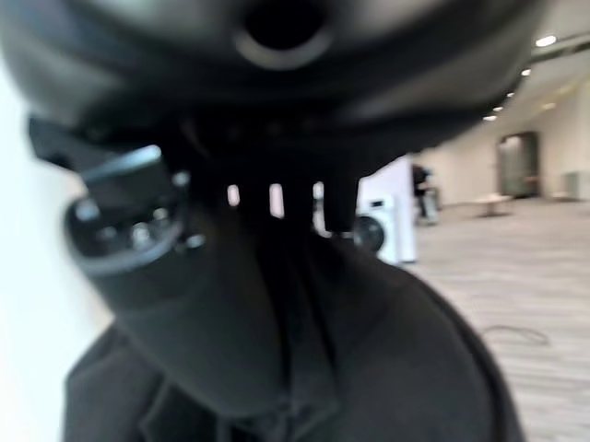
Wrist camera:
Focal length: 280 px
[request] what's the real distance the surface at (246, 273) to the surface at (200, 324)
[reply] 1.6 cm
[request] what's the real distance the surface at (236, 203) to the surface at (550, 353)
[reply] 148.7 cm
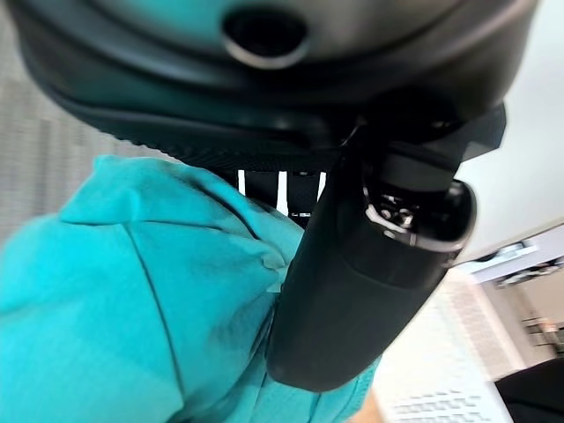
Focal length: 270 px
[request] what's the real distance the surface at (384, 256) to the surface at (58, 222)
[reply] 9.5 cm
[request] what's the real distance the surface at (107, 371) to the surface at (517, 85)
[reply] 49.6 cm
